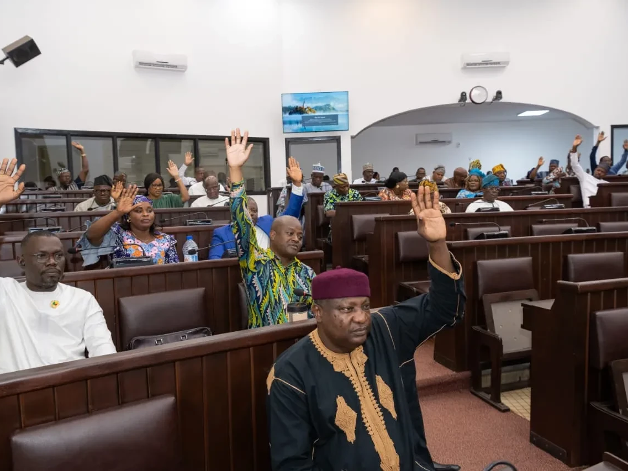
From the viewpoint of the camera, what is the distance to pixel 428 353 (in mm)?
3479

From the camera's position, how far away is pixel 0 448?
48.6 inches

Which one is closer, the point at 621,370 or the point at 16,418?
the point at 16,418

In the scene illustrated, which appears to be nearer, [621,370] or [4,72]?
[621,370]

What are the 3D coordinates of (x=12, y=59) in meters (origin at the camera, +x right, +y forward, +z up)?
(-4.30, 6.74, 2.51)

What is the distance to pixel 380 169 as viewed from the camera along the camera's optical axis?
46.6 feet

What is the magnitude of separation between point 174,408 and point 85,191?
603 centimetres

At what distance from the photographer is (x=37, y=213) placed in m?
4.52

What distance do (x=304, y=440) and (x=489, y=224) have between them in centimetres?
358

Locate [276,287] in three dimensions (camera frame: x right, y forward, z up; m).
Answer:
(-0.19, 2.39, -0.26)

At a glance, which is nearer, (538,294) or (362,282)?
(362,282)

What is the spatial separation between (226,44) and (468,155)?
8.28 meters

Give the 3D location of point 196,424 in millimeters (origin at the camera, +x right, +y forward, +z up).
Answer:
(-384, 1568, -621)

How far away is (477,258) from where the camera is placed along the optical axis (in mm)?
3344

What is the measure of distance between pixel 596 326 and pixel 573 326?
0.12m

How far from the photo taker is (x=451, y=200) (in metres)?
5.78

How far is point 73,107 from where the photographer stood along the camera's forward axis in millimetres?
7823

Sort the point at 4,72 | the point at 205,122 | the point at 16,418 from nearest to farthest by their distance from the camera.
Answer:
the point at 16,418 < the point at 4,72 < the point at 205,122

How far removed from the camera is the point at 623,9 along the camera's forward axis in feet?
34.0

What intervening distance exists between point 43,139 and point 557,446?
320 inches

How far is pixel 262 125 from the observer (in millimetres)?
9605

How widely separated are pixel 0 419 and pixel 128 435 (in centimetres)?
33

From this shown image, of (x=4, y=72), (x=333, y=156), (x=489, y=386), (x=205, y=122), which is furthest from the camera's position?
(x=333, y=156)
